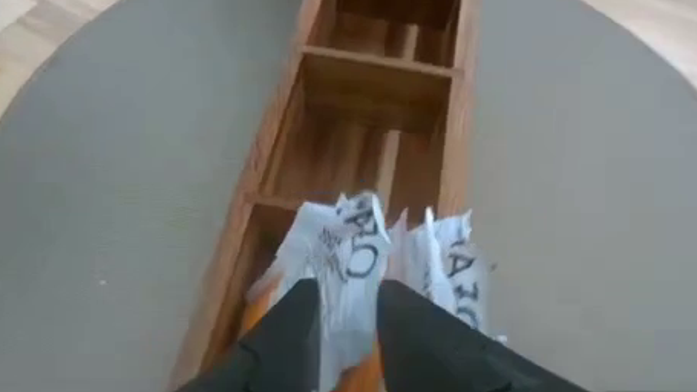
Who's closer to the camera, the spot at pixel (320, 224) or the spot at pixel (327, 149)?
The spot at pixel (320, 224), by the look of it.

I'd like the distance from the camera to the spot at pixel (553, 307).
The spot at pixel (553, 307) sits about 217 millimeters away.

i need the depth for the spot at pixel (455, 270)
Looks like 141 millimeters.

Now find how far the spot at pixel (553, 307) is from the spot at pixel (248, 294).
Somewhere around 131 millimeters.

